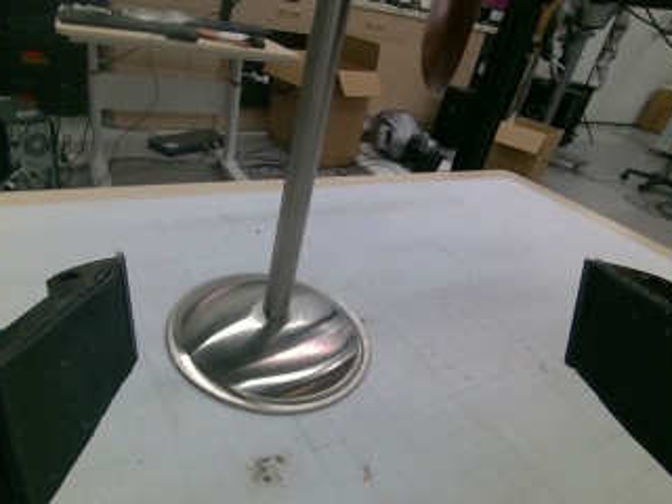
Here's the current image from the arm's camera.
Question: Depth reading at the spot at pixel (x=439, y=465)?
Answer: I'd say 0.27 meters.

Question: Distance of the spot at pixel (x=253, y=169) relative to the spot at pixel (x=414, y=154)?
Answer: Approximately 0.97 meters.

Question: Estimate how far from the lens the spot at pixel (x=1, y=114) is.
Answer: About 1.40 meters.

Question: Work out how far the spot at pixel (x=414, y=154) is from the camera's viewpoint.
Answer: 2.67 meters from the camera.

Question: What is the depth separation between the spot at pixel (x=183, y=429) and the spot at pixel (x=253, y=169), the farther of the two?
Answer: 2.01 meters, approximately.

